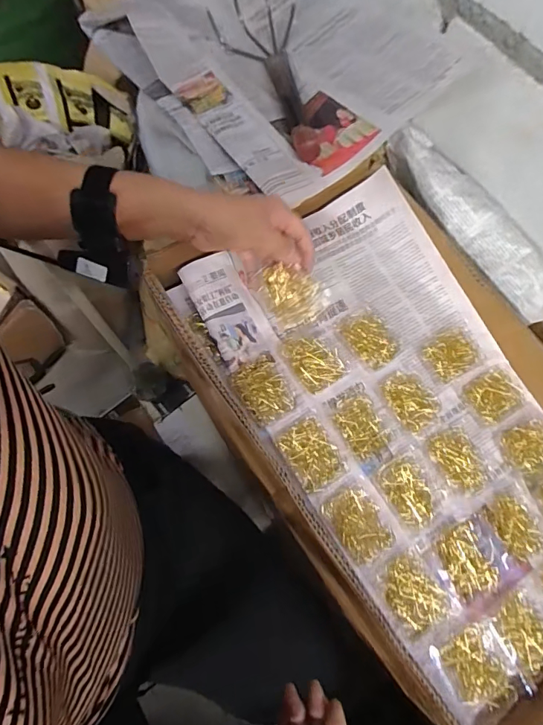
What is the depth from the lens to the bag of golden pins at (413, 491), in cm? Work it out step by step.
Opposite edges: (386, 461), (434, 521)
True span parallel to the image plane ≈ 8.1 cm
Apparent span = √((434 − 386)² + (521 − 461)²) = 77 px
Focal length ≈ 430 px
Depth = focal length × true span / apparent span = 430 × 8.1 / 77 = 45.2 cm
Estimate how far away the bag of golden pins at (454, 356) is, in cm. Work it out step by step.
Opposite edges: (431, 370), (470, 338)
True span parallel to the image plane ≈ 6.0 cm
Apparent span = √((470 − 431)² + (370 − 338)²) = 50 px
Depth = focal length × true span / apparent span = 430 × 6.0 / 50 = 51.6 cm
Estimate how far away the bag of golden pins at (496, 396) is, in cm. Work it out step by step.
Opposite edges: (476, 376), (507, 415)
True span parallel to the image plane ≈ 5.9 cm
Apparent span = √((507 − 476)² + (415 − 376)²) = 50 px
Depth = focal length × true span / apparent span = 430 × 5.9 / 50 = 50.7 cm
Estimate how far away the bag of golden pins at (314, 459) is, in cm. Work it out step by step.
Opposite edges: (291, 424), (330, 483)
True span parallel to the image plane ≈ 7.4 cm
Apparent span = √((330 − 291)² + (483 − 424)²) = 71 px
Depth = focal length × true span / apparent span = 430 × 7.4 / 71 = 44.8 cm
